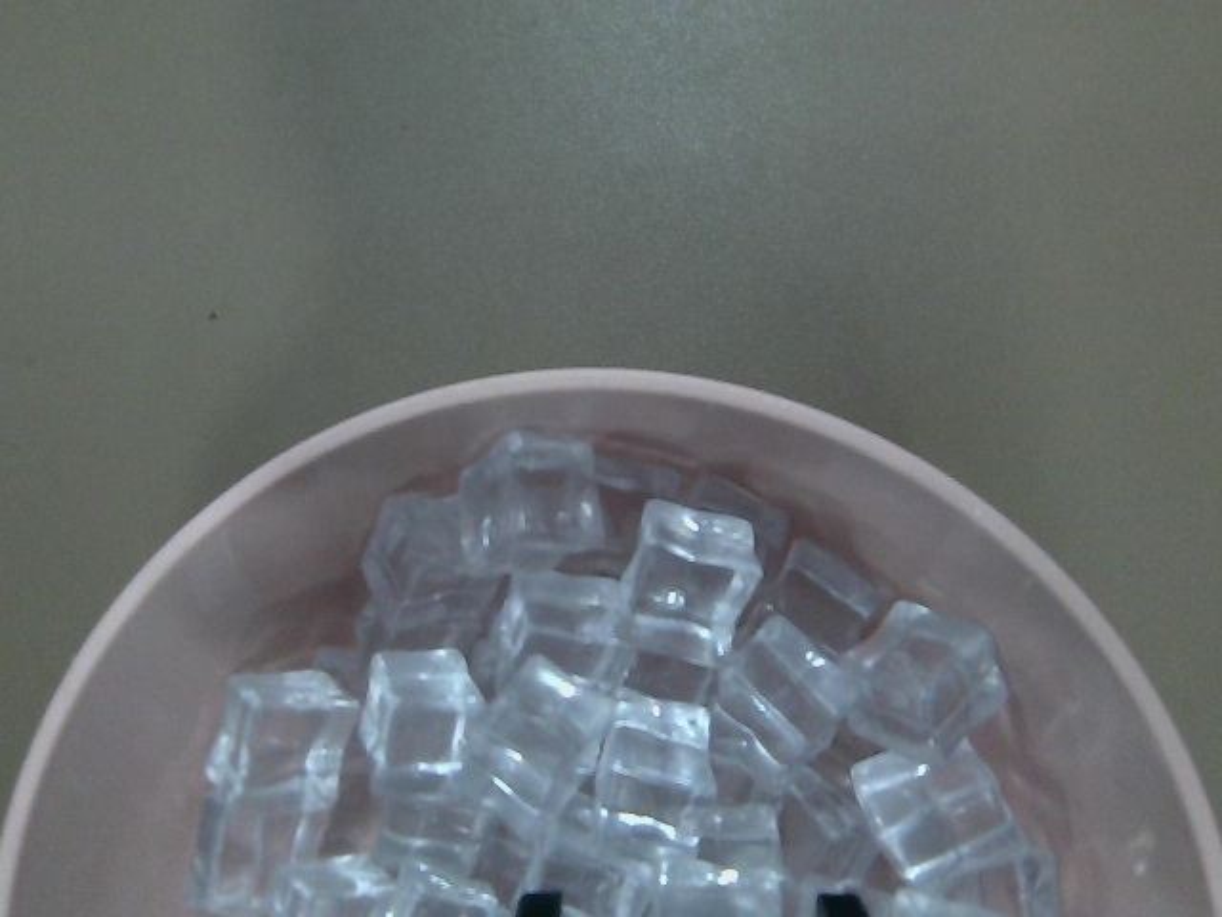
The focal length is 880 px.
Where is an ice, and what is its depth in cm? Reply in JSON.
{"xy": [927, 667], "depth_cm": 17.3}
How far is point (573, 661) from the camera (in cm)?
17.4
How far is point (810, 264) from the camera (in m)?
0.24
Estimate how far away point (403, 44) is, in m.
0.25
